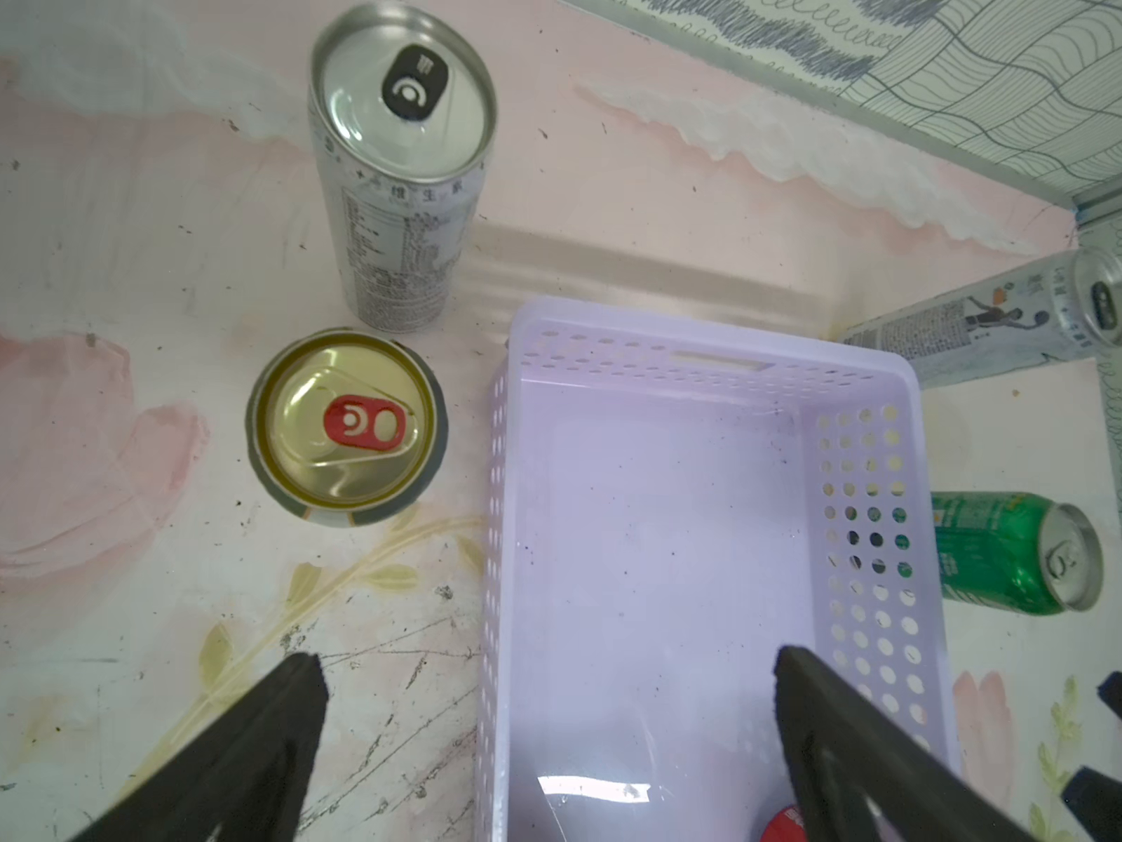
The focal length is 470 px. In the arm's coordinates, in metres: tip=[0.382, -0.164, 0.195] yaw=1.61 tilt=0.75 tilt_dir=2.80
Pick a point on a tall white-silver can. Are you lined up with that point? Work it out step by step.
Tall white-silver can: at (401, 168)
Going straight down, the gripper lands at: (443, 580)
Gap right in the image ≈ -0.035 m
Gap up in the image ≈ 0.123 m
Image right, in the arm's axes = (cos(yaw), sin(yaw)) = (cos(1.61), sin(1.61)) = (-0.039, 0.999)
Image up, in the arm's axes = (-sin(yaw), cos(yaw)) = (-0.999, -0.039)
Move = gap right × image right + gap up × image up = -0.035 × (-0.039, 0.999) + 0.123 × (-0.999, -0.039) = (-0.122, -0.040) m
Target = tip + move = (0.382, -0.164) + (-0.122, -0.040) = (0.260, -0.204) m
Length of the move = √((-0.122)² + (-0.040)²) = 0.128 m
Lined up (within 0.02 m)? 0.128 ≥ 0.02, so no
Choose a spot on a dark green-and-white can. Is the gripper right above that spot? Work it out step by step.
Dark green-and-white can: at (346, 430)
Going straight down, the gripper lands at: (443, 580)
Gap right in the image ≈ -0.047 m
Gap up in the image ≈ 0.056 m
Image right, in the arm's axes = (cos(yaw), sin(yaw)) = (cos(1.61), sin(1.61)) = (-0.039, 0.999)
Image up, in the arm's axes = (-sin(yaw), cos(yaw)) = (-0.999, -0.039)
Move = gap right × image right + gap up × image up = -0.047 × (-0.039, 0.999) + 0.056 × (-0.999, -0.039) = (-0.054, -0.049) m
Target = tip + move = (0.382, -0.164) + (-0.054, -0.049) = (0.328, -0.213) m
Length of the move = √((-0.054)² + (-0.049)²) = 0.073 m
Lined up (within 0.02 m)? 0.073 ≥ 0.02, so no
